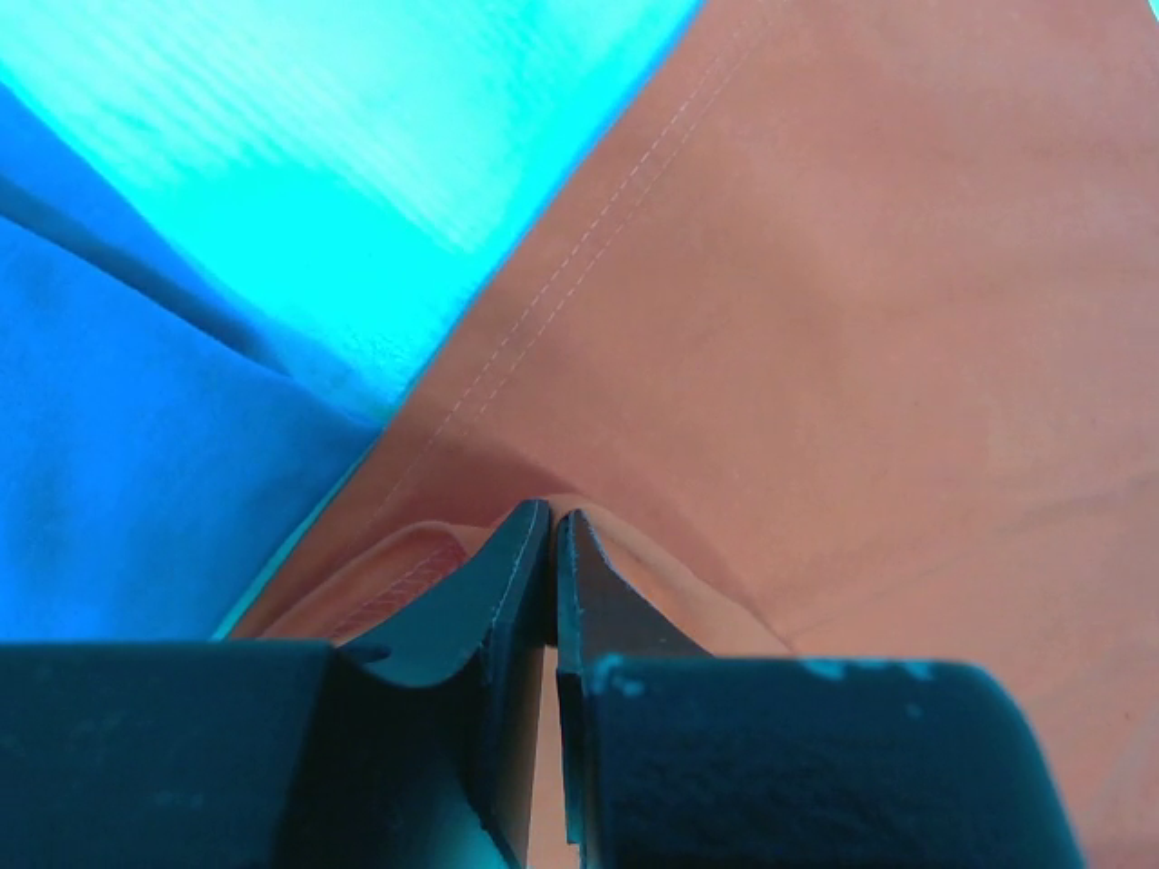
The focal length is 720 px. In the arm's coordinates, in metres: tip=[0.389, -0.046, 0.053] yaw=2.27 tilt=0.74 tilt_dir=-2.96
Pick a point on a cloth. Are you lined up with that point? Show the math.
Cloth: at (826, 326)
Where the gripper would land if it went straight down: (498, 475)
Error right in the image ≈ 0.101 m
Error up in the image ≈ 0.034 m
Image right, in the arm's axes = (cos(yaw), sin(yaw)) = (cos(2.27), sin(2.27)) = (-0.644, 0.765)
Image up, in the arm's axes = (-sin(yaw), cos(yaw)) = (-0.765, -0.644)
Move = error right × image right + error up × image up = 0.101 × (-0.644, 0.765) + 0.034 × (-0.765, -0.644) = (-0.091, 0.055) m
Target = tip + move = (0.389, -0.046) + (-0.091, 0.055) = (0.298, 0.009) m
Length of the move = √((-0.091)² + 0.055²) = 0.106 m
Lined up (within 0.02 m)? 0.106 ≥ 0.02, so no
